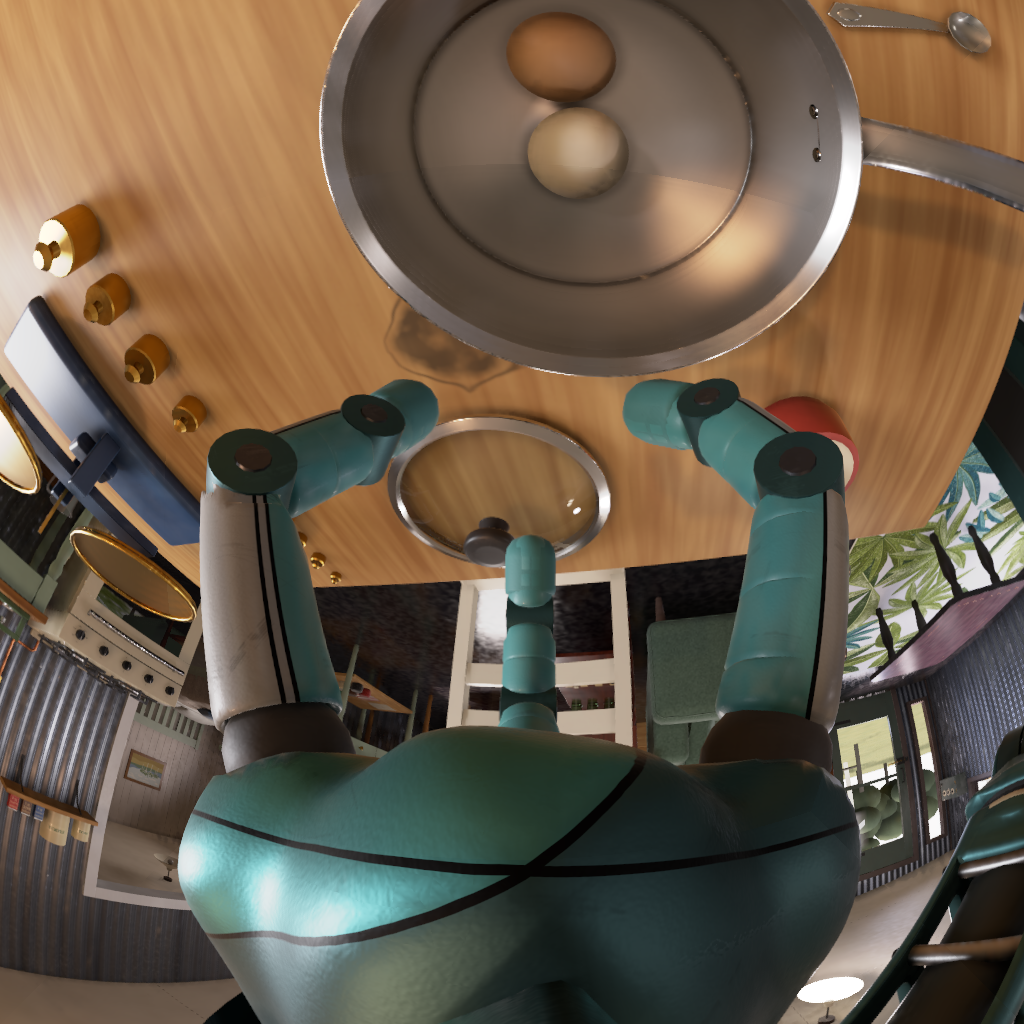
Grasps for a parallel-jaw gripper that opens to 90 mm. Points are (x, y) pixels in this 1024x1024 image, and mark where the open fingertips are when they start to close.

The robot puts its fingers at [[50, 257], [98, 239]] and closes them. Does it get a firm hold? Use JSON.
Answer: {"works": true}

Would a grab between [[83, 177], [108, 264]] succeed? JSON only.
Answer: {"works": false, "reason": "misses"}

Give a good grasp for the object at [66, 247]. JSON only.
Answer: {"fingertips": [[57, 200], [83, 280]]}

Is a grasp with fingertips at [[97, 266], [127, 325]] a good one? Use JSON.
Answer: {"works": true}

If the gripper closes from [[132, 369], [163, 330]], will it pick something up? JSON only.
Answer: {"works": true}

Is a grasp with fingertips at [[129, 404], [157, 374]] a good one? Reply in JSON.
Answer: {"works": false, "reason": "finger_hits_object"}

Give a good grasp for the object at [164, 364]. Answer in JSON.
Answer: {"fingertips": [[130, 329], [171, 382]]}

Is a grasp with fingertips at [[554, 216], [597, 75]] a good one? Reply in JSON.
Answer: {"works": false, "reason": "blocked"}

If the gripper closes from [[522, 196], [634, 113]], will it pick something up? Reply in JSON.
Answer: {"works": true}

